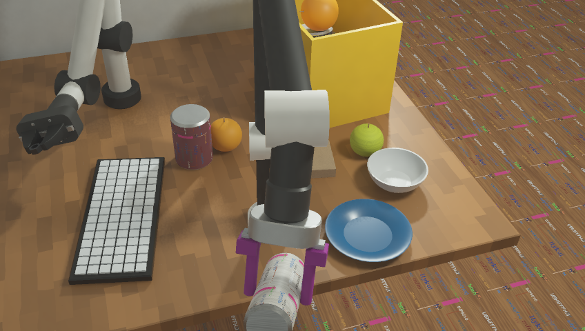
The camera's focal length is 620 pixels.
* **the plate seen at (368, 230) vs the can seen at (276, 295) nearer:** The can.
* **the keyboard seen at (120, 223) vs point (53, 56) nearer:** The keyboard seen at (120, 223).
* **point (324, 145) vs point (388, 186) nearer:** Point (324, 145).
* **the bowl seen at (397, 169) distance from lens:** 1224 mm.
